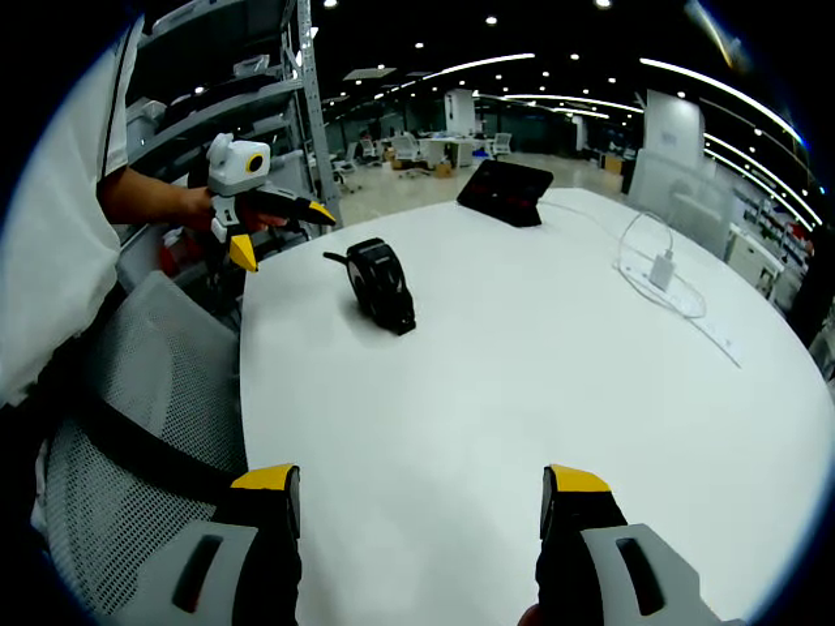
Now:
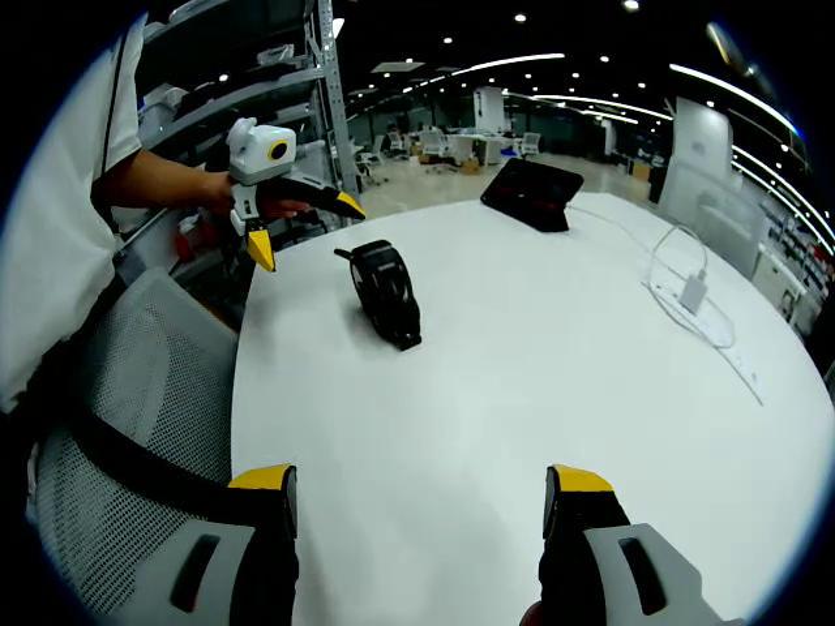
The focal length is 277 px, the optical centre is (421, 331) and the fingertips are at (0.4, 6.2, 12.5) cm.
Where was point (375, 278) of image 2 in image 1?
[372, 270]
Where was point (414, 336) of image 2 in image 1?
[409, 321]
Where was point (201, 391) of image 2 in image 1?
[207, 389]
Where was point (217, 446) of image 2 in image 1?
[228, 439]
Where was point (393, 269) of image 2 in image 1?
[388, 262]
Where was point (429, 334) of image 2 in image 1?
[422, 321]
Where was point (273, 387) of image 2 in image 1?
[275, 385]
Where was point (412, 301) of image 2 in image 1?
[406, 292]
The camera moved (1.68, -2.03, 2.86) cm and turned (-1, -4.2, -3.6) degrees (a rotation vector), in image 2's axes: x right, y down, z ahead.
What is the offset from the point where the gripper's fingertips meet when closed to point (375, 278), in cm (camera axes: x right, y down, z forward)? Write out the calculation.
Same point in image 1: (372, 270)
Lens distortion: small
With the camera's turn undone = (372, 270) rotated by (1, 4.2, 3.6) degrees = (397, 263)
Disparity in x = 397 - 375 = 22 px
Pixels from centre = 397 - 421 = -24 px
Depth = (focal length * move right - pixels from centre * move ahead) / disparity = (277 * 1.68 - (-24) * 2.86) / 22 = (465.36 - (-68.64)) / 22 = 534 / 22 = 24.3 cm
Right of the camera ~ -4.2 cm
Down from the camera ~ -4.8 cm
Offset = (right, down, depth) - fingertips = (-4.2, -4.8, 24.3) - (0.4, 6.2, 12.5) = (-4.6, -11.0, 11.8) cm
If I closed now, would that point be between the fingertips? no
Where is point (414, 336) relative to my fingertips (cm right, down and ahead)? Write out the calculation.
Same point in image 1: (409, 321)
Lens distortion: small
With the camera's turn undone = (409, 321) rotated by (1, 4.2, 3.6) degrees = (430, 316)
Disparity in y = 316 - 336 = -20 px
Pixels from centre = 316 - 331 = -15 px
Depth = (focal length * move down - pixels from centre * move ahead) / disparity = (277 * (-2.03) - (-15) * 2.86) / (-20) = (-562.31 - (-42.9)) / (-20) = -519.41 / (-20) = 26.0 cm
Right of the camera = (x - centre x) * depth / focal length = (414 - 421) * 26.0 / 277 = -0.7 cm
Down from the camera = (y - centre y) * depth / focal length = (336 - 331) * 26.0 / 277 = 0.5 cm
Offset = (right, down, depth) - fingertips = (-0.7, 0.5, 26.0) - (0.4, 6.2, 12.5) = (-1.1, -5.7, 13.5) cm
If I closed now, would that point be between the fingertips? no
